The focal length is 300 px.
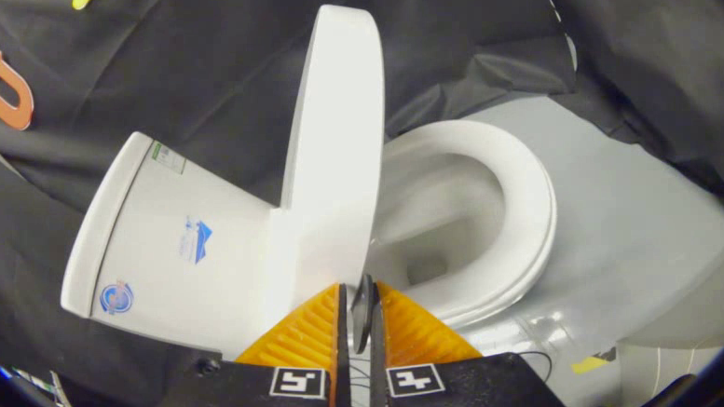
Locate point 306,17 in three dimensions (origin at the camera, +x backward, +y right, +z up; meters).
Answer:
(-0.689, -0.161, 0.605)

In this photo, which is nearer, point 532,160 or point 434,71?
point 532,160

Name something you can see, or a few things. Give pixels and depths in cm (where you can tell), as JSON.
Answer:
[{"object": "white seat ring", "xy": [529, 218]}, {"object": "pale grey floor", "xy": [636, 218]}, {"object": "booth wall", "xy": [199, 32], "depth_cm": 62.1}, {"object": "white toilet lid", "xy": [334, 143]}, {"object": "open bowl", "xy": [445, 218], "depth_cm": 56.5}, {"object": "yellow scrap", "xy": [587, 365]}]

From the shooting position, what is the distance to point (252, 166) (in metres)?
1.146

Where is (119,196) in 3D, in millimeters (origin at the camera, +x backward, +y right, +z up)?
(-329, -350, -4)

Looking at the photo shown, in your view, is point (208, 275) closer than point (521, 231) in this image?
No

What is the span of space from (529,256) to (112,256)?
507mm

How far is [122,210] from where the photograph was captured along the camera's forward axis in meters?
0.326

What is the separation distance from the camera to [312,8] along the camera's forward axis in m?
0.670

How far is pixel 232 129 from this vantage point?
0.970 metres

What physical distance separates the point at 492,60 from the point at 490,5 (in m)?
0.242

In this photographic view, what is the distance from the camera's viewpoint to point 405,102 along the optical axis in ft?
3.345

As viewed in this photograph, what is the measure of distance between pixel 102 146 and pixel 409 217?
1147mm

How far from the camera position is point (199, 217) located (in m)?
0.459

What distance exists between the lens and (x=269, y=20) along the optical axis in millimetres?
665

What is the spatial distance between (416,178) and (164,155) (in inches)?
17.91

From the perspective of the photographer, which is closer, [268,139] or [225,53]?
[225,53]

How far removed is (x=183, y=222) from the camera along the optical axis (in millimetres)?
422
